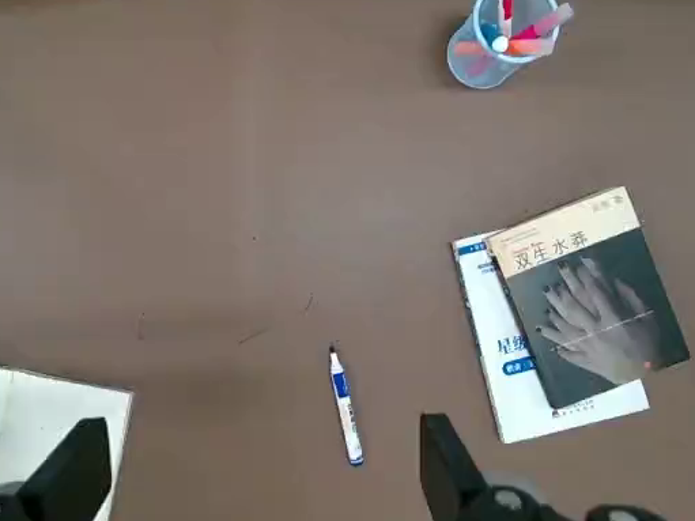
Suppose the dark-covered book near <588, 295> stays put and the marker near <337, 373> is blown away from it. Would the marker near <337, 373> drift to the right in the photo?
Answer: no
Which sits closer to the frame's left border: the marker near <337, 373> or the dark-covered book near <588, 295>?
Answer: the marker
